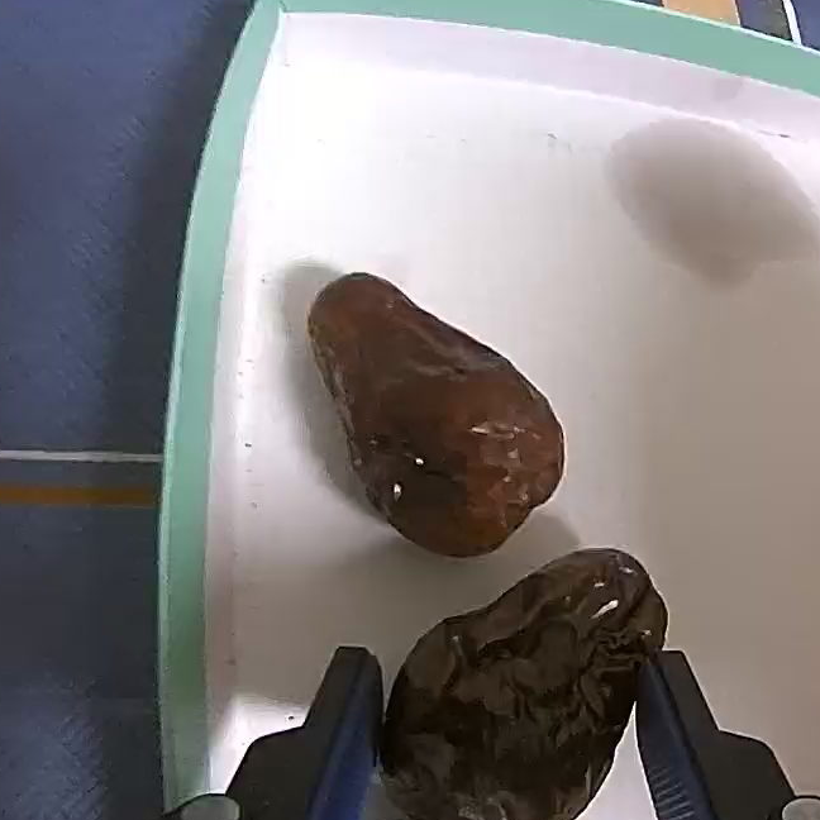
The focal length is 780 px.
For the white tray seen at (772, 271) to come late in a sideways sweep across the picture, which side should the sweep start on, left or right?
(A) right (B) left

B

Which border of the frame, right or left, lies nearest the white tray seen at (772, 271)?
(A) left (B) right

B

